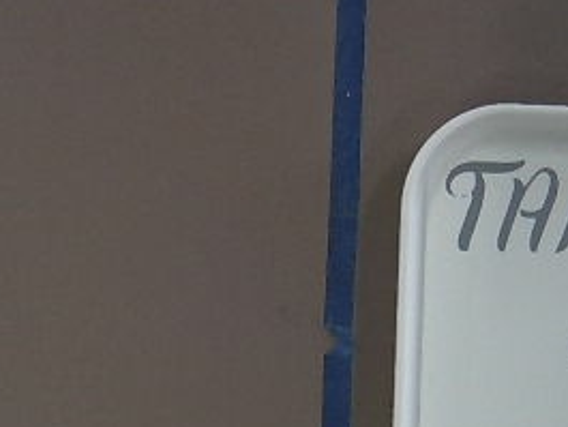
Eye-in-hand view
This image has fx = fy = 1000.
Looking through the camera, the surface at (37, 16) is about 0.342 m away.
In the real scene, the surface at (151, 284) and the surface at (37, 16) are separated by 0.099 m, point to point.
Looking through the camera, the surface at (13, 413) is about 0.331 m away.
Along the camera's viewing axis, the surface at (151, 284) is 0.340 m out.
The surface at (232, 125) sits 0.346 m from the camera.
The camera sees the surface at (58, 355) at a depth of 0.335 m.
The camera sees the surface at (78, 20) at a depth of 0.344 m.
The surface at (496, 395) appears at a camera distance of 0.347 m.
